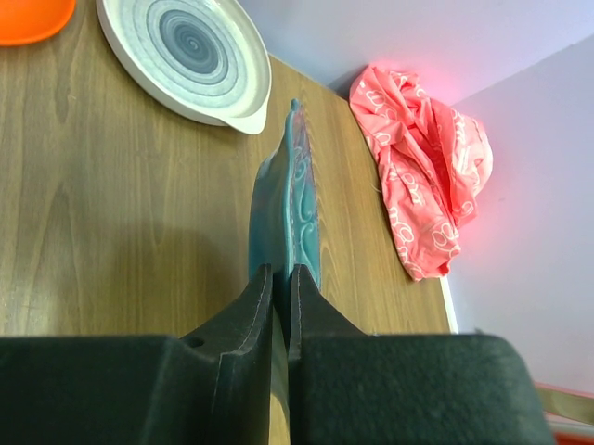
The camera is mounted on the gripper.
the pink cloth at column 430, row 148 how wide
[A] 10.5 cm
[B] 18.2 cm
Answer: [B] 18.2 cm
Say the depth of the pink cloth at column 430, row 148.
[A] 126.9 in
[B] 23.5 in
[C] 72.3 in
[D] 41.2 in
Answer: [B] 23.5 in
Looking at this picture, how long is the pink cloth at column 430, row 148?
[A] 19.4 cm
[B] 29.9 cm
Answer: [B] 29.9 cm
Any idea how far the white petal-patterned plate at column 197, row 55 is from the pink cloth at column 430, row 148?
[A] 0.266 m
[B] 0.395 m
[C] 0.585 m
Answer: [B] 0.395 m
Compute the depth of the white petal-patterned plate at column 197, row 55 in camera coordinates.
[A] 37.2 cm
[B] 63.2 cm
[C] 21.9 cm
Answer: [A] 37.2 cm
